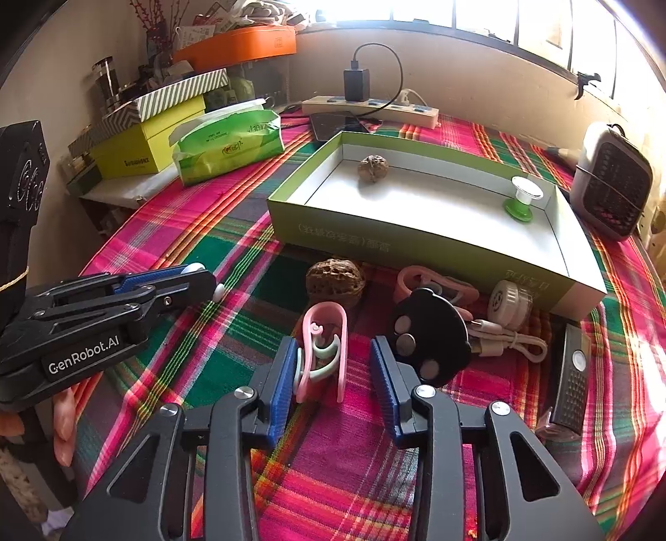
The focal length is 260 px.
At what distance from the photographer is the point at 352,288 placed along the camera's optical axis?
12.7 centimetres

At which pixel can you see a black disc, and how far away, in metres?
(428, 333), 0.107 metres

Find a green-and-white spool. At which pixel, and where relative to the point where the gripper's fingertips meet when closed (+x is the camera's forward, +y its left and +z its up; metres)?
(522,199), offset (0.047, -0.172, 0.108)

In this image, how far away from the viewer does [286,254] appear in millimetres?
173

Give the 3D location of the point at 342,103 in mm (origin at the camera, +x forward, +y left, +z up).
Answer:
(383, -20, 316)

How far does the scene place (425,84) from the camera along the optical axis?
16.04 inches

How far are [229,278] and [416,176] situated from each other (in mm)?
196

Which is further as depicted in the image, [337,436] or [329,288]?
[329,288]

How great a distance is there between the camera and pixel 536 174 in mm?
266

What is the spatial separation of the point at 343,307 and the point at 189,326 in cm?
9.6

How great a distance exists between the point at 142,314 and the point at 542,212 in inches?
12.95

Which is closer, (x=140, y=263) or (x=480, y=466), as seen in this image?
(x=480, y=466)

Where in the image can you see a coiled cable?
(493,347)

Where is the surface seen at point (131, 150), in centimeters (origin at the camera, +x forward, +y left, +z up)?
(28.6, 33.1, 21.4)

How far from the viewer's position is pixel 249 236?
0.19m

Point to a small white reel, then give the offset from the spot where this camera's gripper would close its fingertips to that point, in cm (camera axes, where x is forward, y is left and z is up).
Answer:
(512,301), offset (-2.0, -9.3, 2.5)

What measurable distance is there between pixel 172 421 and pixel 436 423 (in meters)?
0.08

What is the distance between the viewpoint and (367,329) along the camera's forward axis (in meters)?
0.13

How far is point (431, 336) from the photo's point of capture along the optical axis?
4.18 inches

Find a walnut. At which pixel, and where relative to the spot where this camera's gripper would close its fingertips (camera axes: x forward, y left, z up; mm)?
(374, 167), offset (77, -36, 134)

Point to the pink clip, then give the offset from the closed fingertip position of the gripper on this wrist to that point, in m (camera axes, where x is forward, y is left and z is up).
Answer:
(322, 353), offset (-0.017, 0.005, 0.003)

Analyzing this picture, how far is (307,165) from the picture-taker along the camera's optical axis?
0.19 meters

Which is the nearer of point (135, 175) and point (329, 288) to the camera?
point (329, 288)
